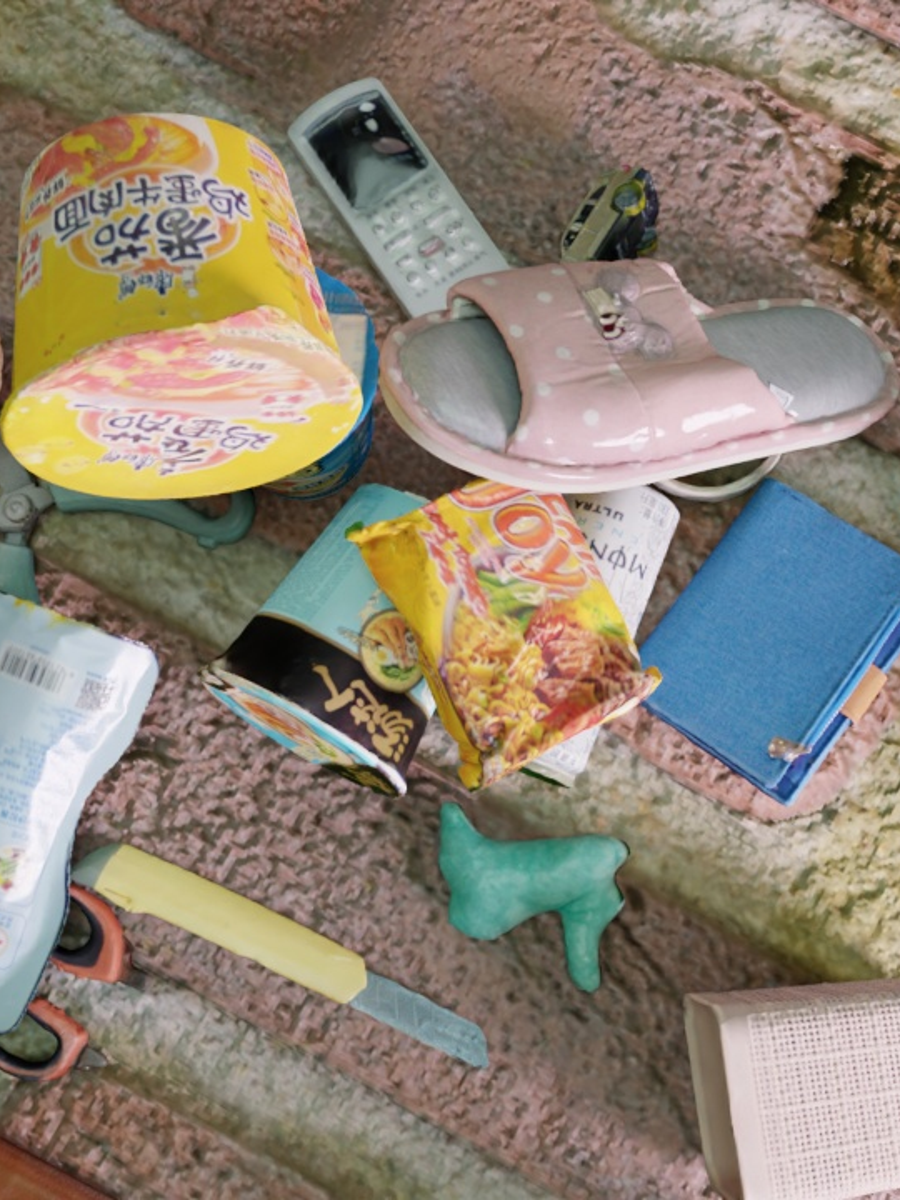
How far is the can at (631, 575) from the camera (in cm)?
73.4
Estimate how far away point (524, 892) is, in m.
0.714
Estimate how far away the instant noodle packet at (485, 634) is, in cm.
66.9
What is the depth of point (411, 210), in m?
0.778
